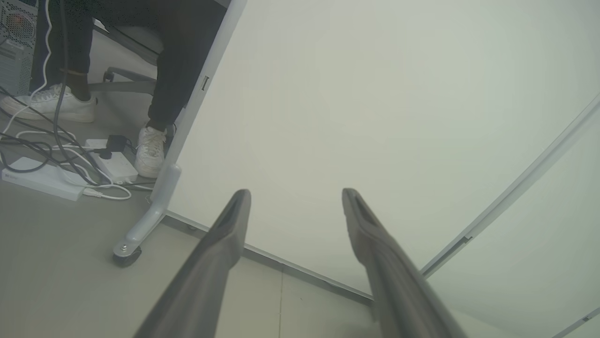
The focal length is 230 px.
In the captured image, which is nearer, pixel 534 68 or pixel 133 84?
pixel 534 68

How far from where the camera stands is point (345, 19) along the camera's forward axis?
0.521 m

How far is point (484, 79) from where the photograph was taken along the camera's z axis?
0.590 m

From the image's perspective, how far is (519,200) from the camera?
2.531 ft

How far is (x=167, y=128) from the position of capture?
0.985 meters

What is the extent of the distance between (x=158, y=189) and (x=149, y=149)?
368 mm

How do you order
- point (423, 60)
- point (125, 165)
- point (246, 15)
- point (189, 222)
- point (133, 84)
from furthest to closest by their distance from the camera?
point (133, 84)
point (125, 165)
point (189, 222)
point (423, 60)
point (246, 15)

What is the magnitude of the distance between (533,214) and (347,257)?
700 millimetres

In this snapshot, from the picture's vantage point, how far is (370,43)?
546 mm

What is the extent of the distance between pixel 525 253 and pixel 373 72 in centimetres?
97.7

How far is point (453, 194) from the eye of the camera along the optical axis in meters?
0.756

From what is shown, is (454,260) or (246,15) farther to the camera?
(454,260)

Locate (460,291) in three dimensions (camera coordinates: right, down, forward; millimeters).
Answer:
(711, 498, 984)

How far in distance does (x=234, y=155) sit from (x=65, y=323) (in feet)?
1.720

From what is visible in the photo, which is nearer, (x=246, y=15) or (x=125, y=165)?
(x=246, y=15)

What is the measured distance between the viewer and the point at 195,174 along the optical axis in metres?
0.681

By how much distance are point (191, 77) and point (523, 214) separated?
53.08 inches

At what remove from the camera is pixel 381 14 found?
0.518 m

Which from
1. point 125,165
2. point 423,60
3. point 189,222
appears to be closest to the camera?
point 423,60

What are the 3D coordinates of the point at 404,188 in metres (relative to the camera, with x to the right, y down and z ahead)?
(0.339, 0.030, 0.736)

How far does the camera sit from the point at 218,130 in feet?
2.048

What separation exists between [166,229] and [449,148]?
952 mm

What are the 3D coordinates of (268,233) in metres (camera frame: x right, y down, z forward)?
(-0.108, 0.186, 0.788)
